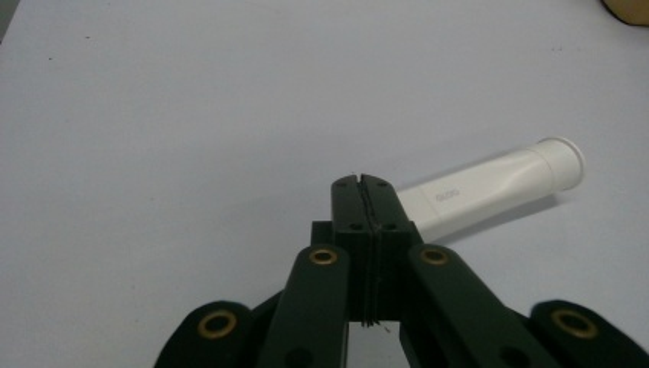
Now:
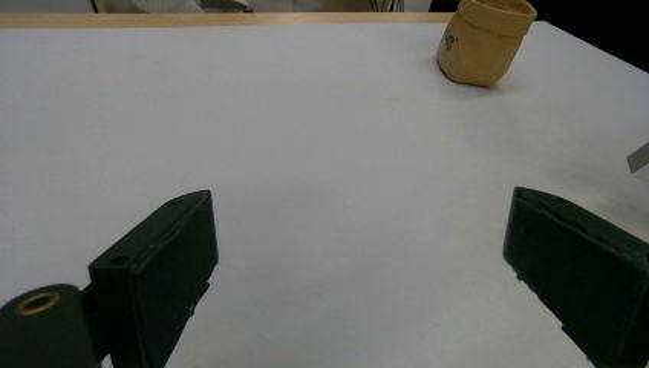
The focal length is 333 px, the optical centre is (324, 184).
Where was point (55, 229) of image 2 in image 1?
[220, 205]
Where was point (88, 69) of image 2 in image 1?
[207, 22]
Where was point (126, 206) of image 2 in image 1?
[286, 180]
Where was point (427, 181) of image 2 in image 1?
[631, 155]
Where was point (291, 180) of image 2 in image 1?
[462, 151]
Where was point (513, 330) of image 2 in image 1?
out of view
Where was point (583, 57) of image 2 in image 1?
out of view
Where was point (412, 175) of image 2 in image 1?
[608, 146]
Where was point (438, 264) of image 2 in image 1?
out of view
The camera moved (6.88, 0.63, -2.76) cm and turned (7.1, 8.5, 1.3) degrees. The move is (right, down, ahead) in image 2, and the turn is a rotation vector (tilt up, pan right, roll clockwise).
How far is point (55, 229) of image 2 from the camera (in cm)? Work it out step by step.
Match in image 1: (220, 205)
Lens distortion: small
Corrected for the turn = (220, 205) rotated by (-7.1, -8.5, -1.3) degrees = (161, 253)
Parallax in x = 161 − 55 = 106 px
Pixels from centre = 161 − 324 = -163 px
Depth = (focal length × move right − pixels from centre × move ahead) / parallax = (333 × 6.88 − (-163) × (-2.76)) / 106 = (2291.04 − 449.88) / 106 = 1841.16 / 106 = 17.4 cm
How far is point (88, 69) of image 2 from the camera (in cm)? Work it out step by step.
Match in image 1: (207, 22)
Lens distortion: small
Corrected for the turn = (207, 22) rotated by (-7.1, -8.5, -1.3) degrees = (153, 65)
Parallax in x = 153 − 88 = 65 px
Pixels from centre = 153 − 324 = -171 px
Depth = (focal length × move right − pixels from centre × move ahead) / parallax = (333 × 6.88 − (-171) × (-2.76)) / 65 = (2291.04 − 471.96) / 65 = 1819.08 / 65 = 28.0 cm
